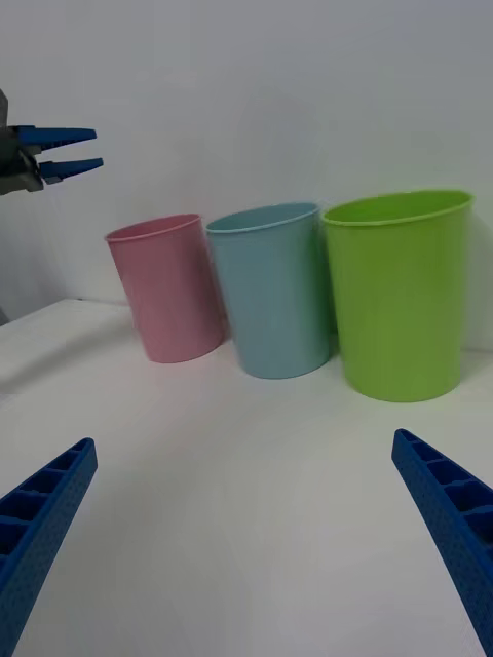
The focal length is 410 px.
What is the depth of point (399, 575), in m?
0.31
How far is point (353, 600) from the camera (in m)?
0.30
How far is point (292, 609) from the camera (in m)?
0.31
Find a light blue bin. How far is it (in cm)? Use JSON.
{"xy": [271, 288], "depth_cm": 50.6}
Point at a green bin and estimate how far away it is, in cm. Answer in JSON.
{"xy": [402, 293], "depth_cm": 40.8}
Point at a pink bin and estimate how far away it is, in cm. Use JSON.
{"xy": [169, 288], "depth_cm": 62.7}
